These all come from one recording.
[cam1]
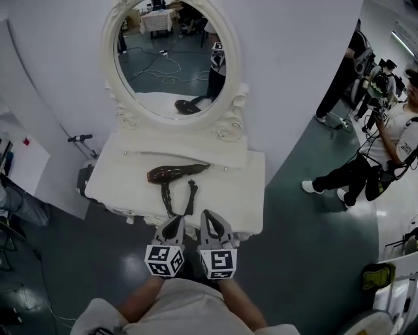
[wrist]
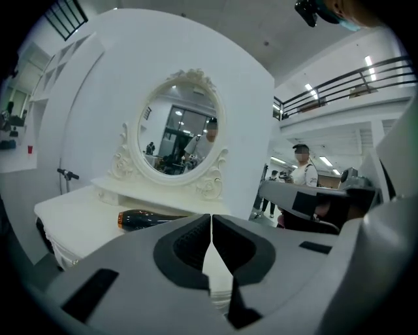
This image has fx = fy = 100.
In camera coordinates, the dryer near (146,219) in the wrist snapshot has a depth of 10.8 in.
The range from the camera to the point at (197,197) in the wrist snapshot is 21.1 in.
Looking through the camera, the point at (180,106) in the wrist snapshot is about 20.6 in away.
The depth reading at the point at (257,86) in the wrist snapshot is 23.7 in.
